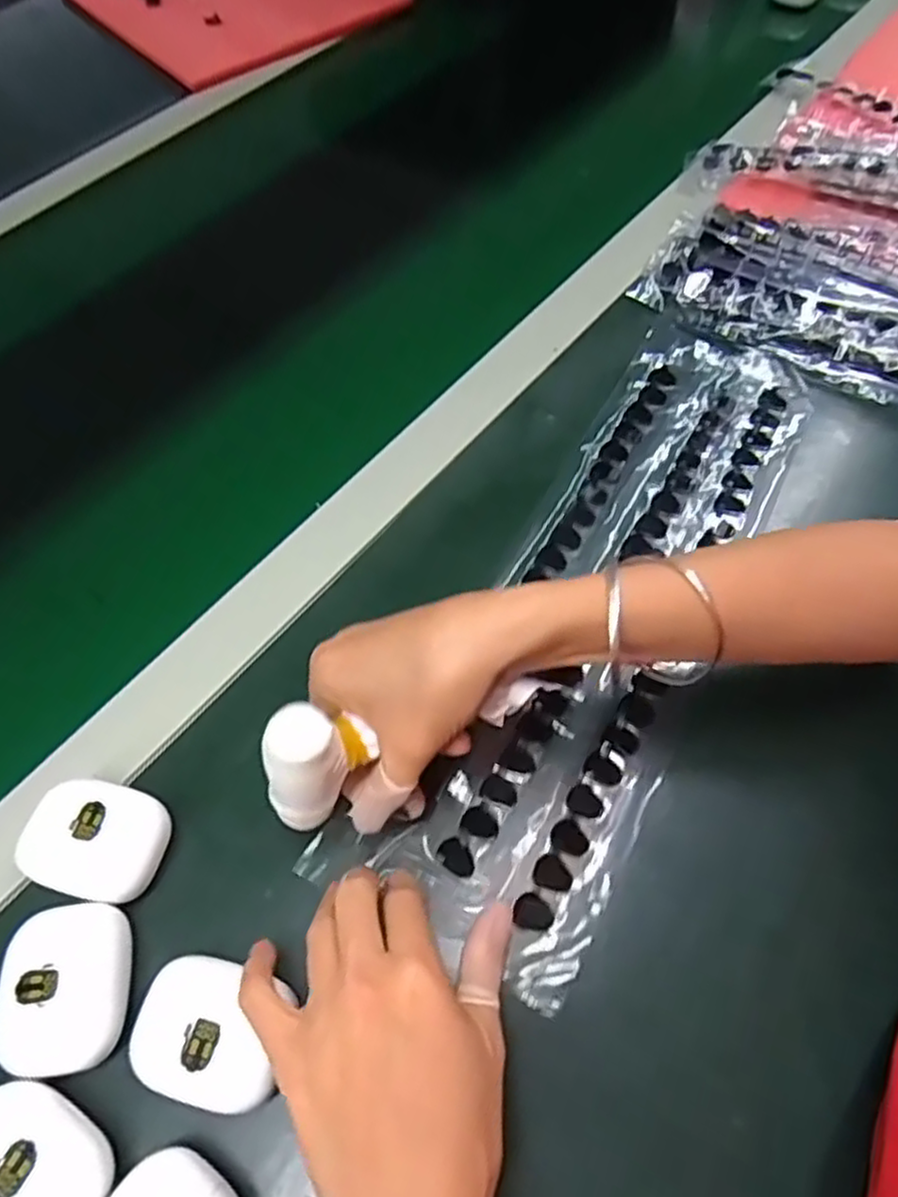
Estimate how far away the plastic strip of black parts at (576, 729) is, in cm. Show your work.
Endpoints: (793, 371), (443, 956)
Real size ≈ 37.2 cm
Size in the image = √((793 − 443)² + (956 − 371)²) = 682 px
Focal length ≈ 730 px
Distance = focal length × real size ÷ size in the image = 730 × 37.2 ÷ 682 = 39.8 cm
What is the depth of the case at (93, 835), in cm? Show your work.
Endpoints: (28, 819), (159, 867)
Real size ≈ 6.1 cm
Size in the image = √((159 − 28)² + (867 − 819)²) = 140 px
Distance = focal length × real size ÷ size in the image = 730 × 6.1 ÷ 140 = 31.8 cm
